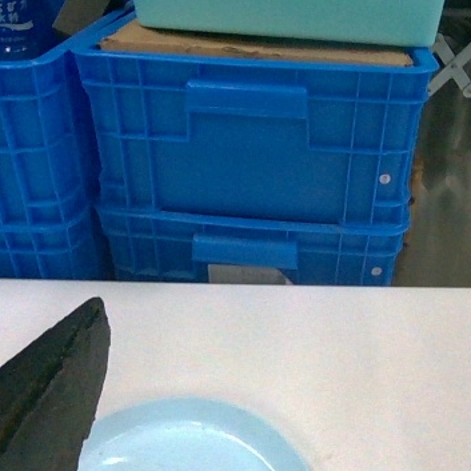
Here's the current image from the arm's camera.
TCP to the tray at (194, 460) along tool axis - 14.4 cm
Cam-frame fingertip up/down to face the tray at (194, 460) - down
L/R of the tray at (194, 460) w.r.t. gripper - left
